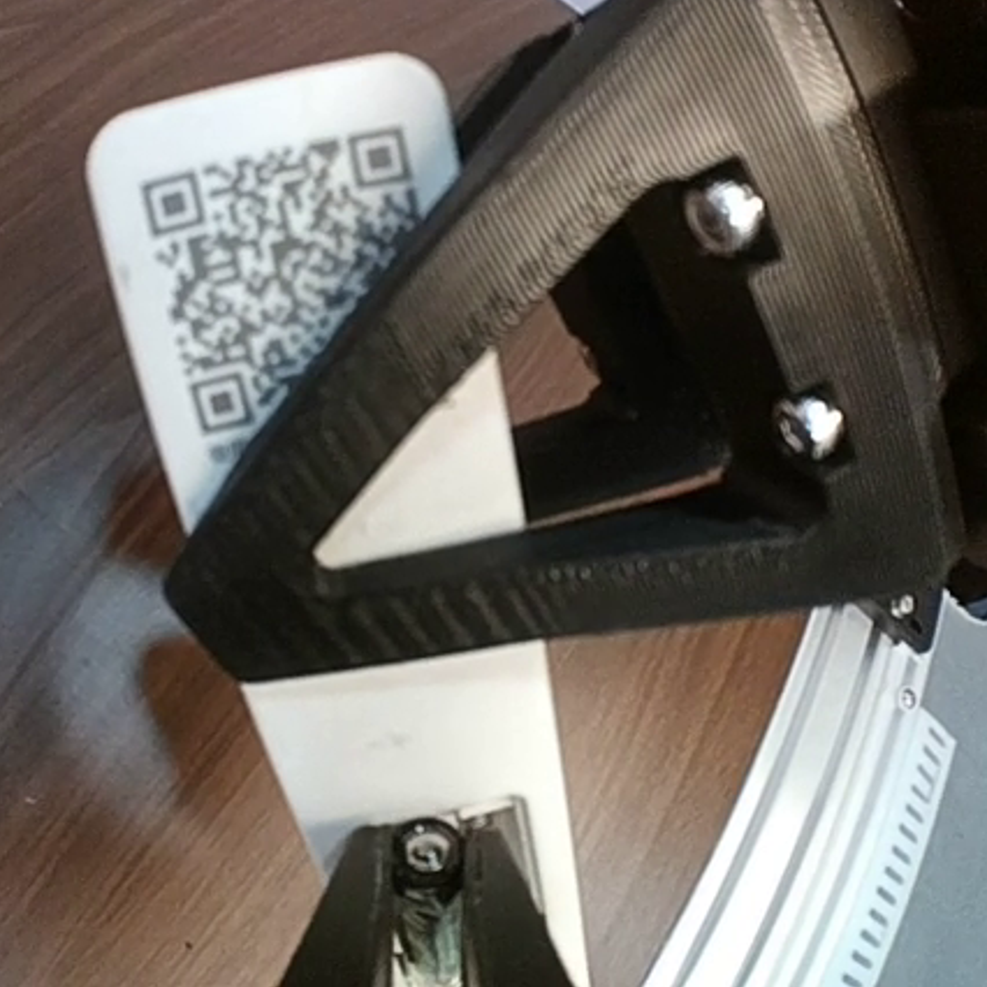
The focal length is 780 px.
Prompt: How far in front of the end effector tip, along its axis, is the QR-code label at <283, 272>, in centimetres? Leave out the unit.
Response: 0.8

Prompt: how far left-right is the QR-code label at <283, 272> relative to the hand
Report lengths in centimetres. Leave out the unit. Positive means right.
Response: -1.4

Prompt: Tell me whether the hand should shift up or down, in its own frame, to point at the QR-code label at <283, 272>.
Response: up

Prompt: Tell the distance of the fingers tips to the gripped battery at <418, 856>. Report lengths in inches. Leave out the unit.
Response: 0.2

